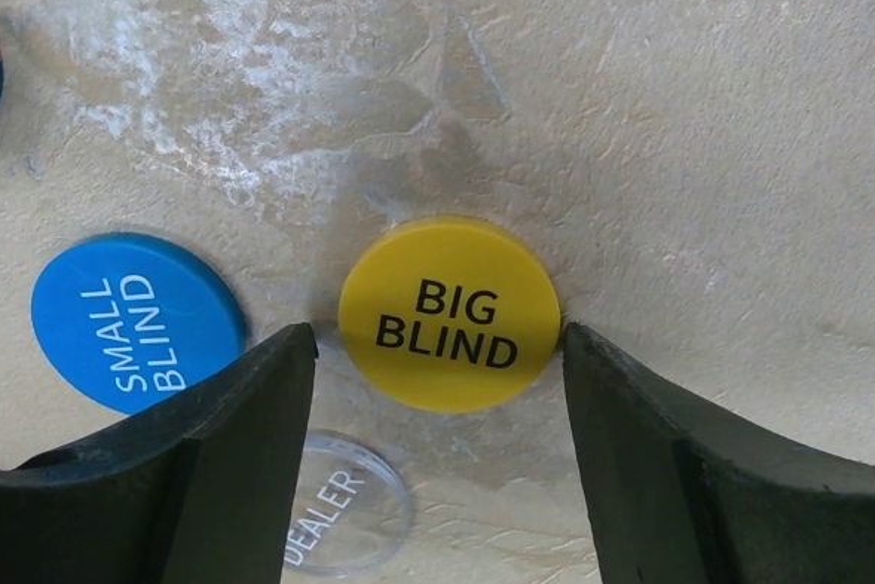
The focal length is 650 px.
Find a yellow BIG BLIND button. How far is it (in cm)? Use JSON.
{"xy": [450, 315], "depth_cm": 14.6}
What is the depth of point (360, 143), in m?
0.134
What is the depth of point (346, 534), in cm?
18.1
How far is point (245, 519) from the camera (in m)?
0.094
